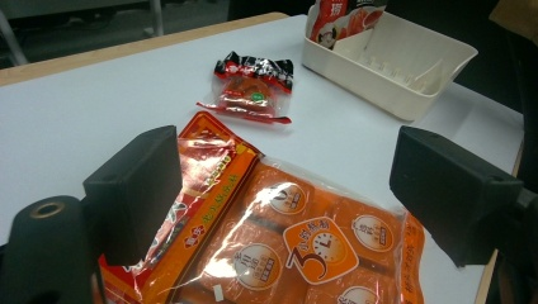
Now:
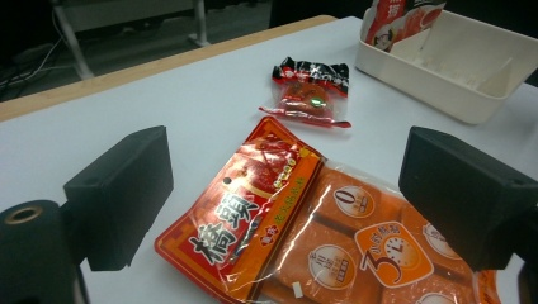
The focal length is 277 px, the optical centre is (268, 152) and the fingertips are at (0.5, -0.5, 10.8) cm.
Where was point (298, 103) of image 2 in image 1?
[239, 98]
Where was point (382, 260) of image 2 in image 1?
[309, 256]
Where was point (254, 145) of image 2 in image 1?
[187, 141]
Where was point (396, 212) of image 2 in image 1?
[327, 207]
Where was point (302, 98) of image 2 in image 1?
[243, 93]
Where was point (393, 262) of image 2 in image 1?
[320, 258]
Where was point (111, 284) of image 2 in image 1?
out of view
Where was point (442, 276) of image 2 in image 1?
[366, 269]
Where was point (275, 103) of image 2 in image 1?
[215, 98]
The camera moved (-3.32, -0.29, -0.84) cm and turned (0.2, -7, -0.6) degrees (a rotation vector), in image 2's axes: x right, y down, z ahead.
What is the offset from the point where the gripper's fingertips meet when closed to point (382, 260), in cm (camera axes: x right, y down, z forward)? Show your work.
Same point in image 1: (309, 256)
Lens distortion: small
With the camera's turn undone = (309, 256) rotated by (-0.2, 7, 0.6) degrees = (343, 260)
Shift in x = 343 - 382 = -39 px
Pixels from centre = 343 - 268 = 75 px
Depth = (focal length × move right - pixels from centre × move ahead) / shift = (277 × (-3.32) - 75 × (-0.84)) / (-39) = (-919.64 - (-63)) / (-39) = -856.64 / (-39) = 22.0 cm
Right of the camera = (x - centre x) × depth / focal length = (382 - 268) × 22.0 / 277 = 9.1 cm
Down from the camera = (y - centre y) × depth / focal length = (260 - 152) × 22.0 / 277 = 8.6 cm
Offset = (right, down, depth) - fingertips = (9.1, 8.6, 22.0) - (0.5, -0.5, 10.8) = (8.6, 9.1, 11.2) cm
Would the fingertips close on that exact spot? no
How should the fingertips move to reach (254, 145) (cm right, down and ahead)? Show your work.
Same point in image 1: (187, 141)
Lens distortion: small
With the camera's turn undone = (187, 141) rotated by (-0.2, 7, 0.6) degrees = (223, 142)
Shift in x = 223 - 254 = -31 px
Pixels from centre = 223 - 268 = -45 px
Depth = (focal length × move right - pixels from centre × move ahead) / shift = (277 × (-3.32) - (-45) × (-0.84)) / (-31) = (-919.64 - 37.8) / (-31) = -957.44 / (-31) = 30.9 cm
Right of the camera = (x - centre x) × depth / focal length = (254 - 268) × 30.9 / 277 = -1.6 cm
Down from the camera = (y - centre y) × depth / focal length = (145 - 152) × 30.9 / 277 = -0.8 cm
Offset = (right, down, depth) - fingertips = (-1.6, -0.8, 30.9) - (0.5, -0.5, 10.8) = (-2.1, -0.3, 20.1) cm
Would the fingertips close on that exact spot? no
